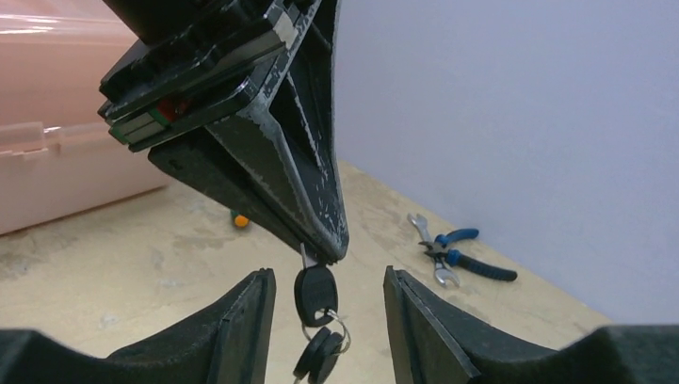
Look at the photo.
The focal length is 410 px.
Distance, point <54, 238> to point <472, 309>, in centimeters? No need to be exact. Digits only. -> 50
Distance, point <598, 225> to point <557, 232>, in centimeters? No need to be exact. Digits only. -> 5
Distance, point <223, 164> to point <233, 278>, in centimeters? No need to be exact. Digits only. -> 34
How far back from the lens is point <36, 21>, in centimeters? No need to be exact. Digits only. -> 36
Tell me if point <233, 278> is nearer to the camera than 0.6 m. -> Yes
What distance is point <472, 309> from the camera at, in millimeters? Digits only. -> 527
